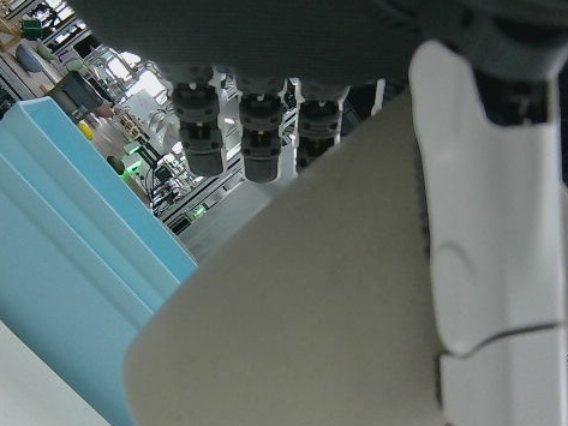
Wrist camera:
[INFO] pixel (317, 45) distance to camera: 9 cm
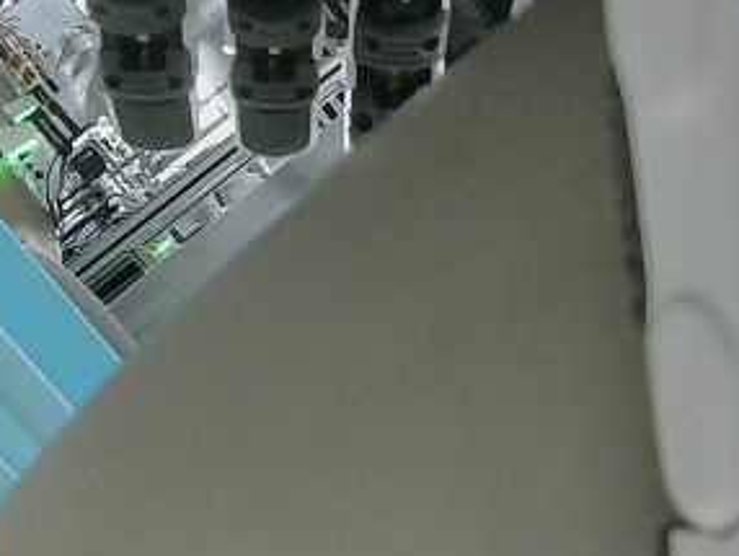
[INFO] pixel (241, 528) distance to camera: 11 cm
